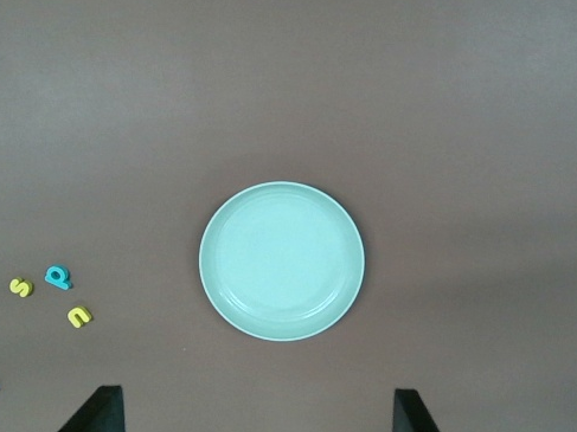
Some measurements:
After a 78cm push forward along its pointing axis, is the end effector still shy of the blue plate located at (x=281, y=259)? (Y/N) N
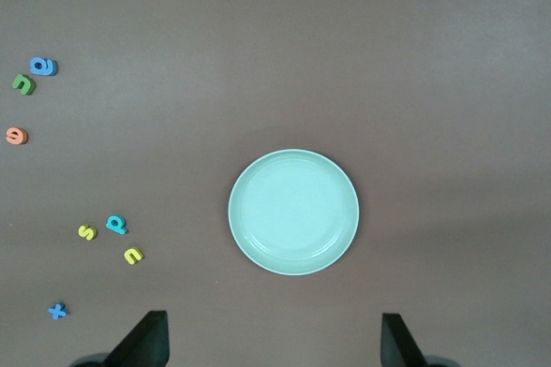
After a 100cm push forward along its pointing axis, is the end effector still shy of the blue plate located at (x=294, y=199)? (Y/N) N
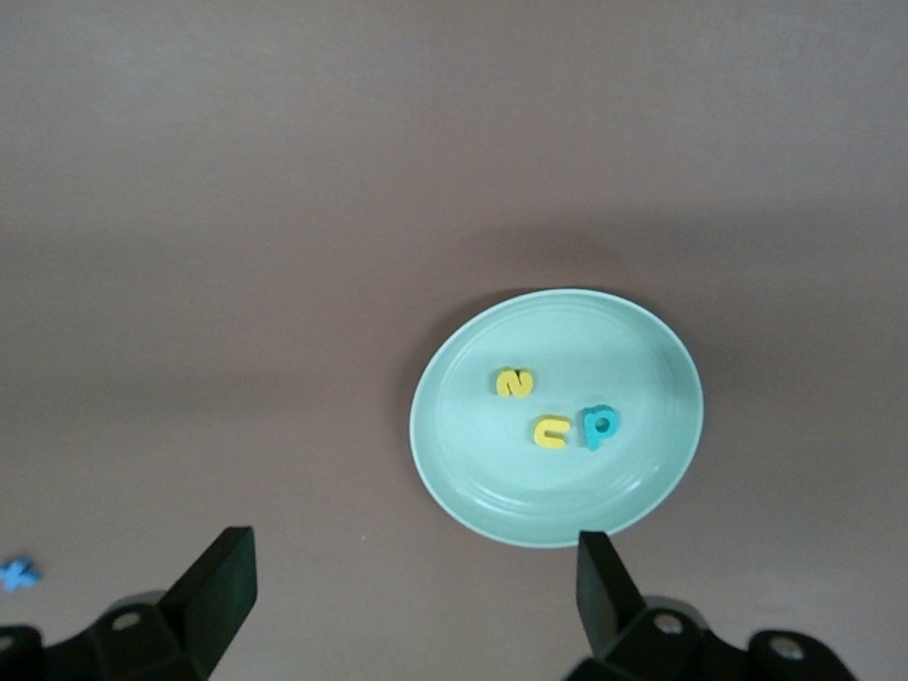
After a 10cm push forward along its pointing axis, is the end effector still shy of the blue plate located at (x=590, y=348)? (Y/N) Y
